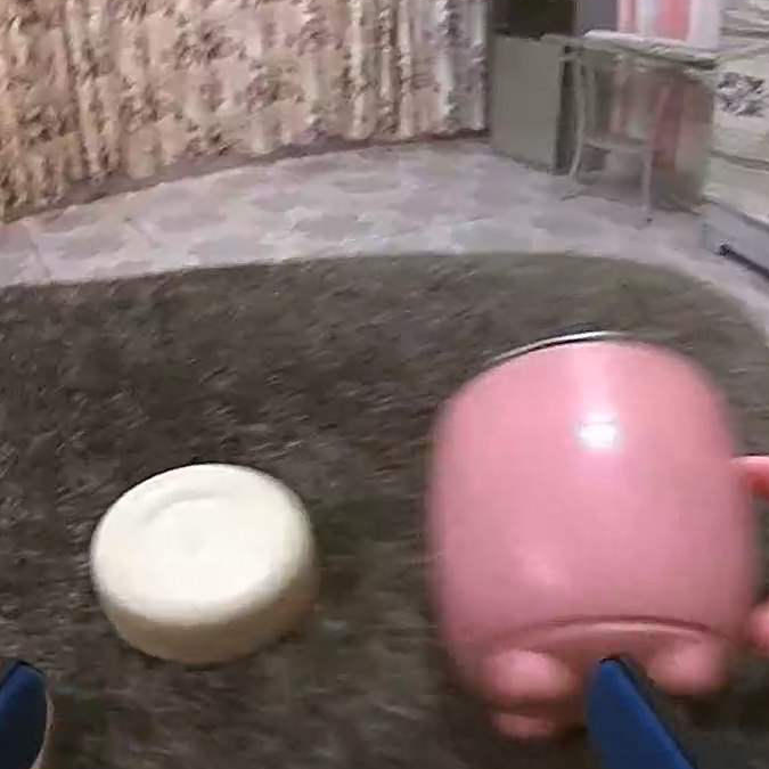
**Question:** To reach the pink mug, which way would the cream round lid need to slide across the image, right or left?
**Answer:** right

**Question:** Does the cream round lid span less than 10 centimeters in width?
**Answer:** yes

